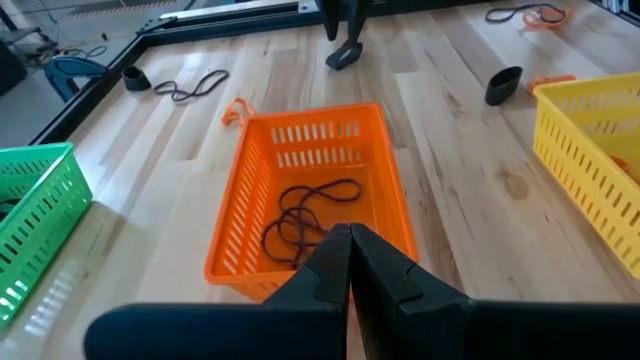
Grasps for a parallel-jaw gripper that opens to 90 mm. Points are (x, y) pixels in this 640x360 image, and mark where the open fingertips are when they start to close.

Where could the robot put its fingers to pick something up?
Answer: [[482, 83], [523, 96]]

